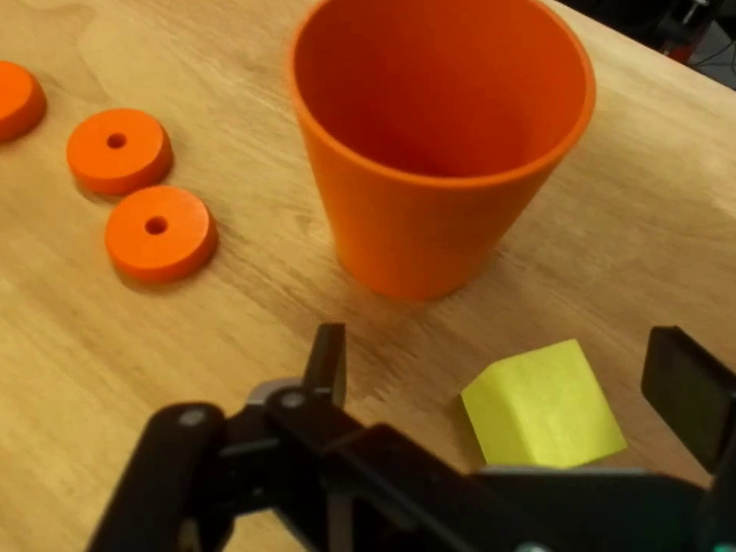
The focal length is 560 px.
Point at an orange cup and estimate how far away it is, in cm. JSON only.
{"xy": [443, 85], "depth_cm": 18.7}
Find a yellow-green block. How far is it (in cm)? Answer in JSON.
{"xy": [545, 424], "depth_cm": 15.7}
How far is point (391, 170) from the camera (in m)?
0.124
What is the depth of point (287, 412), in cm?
11.0
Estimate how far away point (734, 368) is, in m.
0.200
